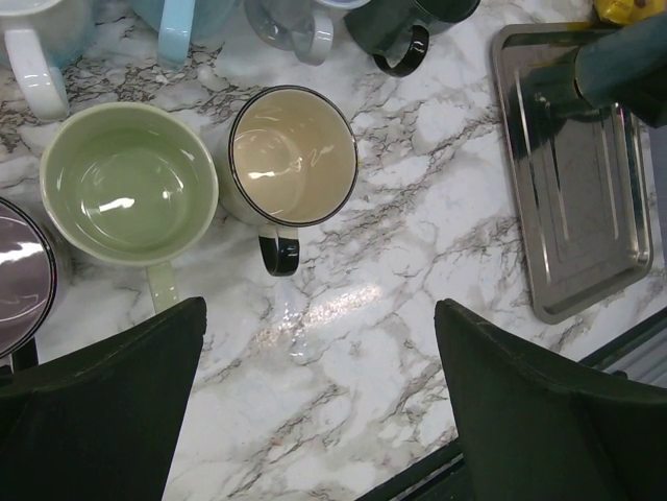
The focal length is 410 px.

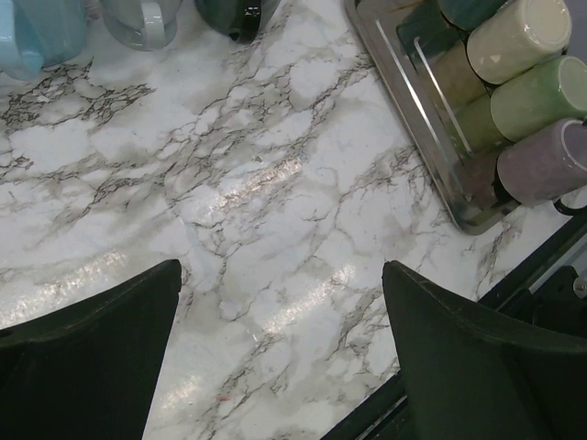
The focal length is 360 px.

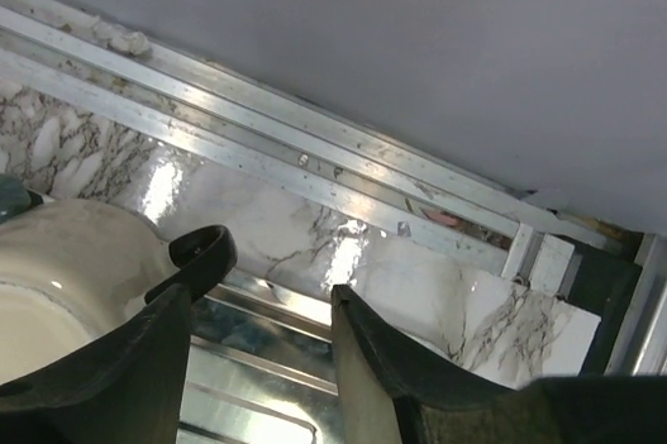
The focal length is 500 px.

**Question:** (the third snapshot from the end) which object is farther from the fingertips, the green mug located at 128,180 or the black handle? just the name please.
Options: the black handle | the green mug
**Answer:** the green mug

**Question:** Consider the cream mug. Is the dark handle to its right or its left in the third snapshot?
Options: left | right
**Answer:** right

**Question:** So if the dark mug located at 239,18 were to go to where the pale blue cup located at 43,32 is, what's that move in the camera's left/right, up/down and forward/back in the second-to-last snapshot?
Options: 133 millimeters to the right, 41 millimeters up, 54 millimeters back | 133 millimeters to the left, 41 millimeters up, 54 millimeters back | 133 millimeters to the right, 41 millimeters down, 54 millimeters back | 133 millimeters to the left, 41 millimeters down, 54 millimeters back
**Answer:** 133 millimeters to the left, 41 millimeters down, 54 millimeters back

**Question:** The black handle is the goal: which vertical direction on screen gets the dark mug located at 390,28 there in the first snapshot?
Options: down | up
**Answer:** down

